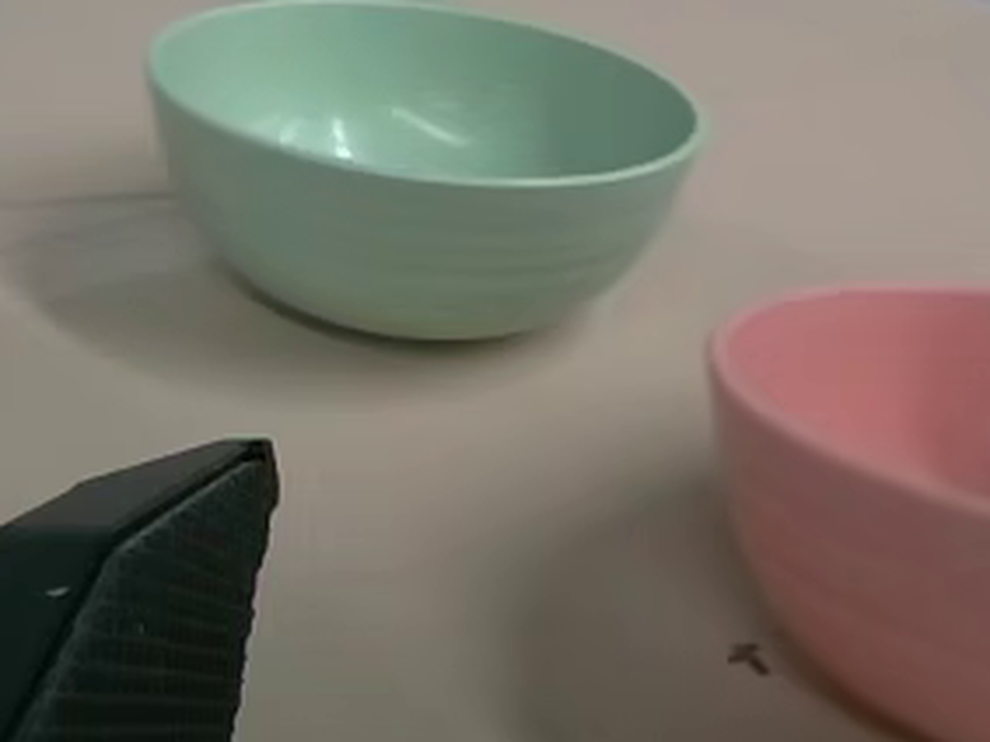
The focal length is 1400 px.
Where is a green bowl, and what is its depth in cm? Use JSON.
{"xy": [341, 120], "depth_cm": 38.7}
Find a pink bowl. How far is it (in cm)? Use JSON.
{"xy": [977, 460], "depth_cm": 28.7}
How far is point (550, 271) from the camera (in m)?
0.307
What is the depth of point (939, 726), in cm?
21.4
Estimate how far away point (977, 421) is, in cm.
28.8
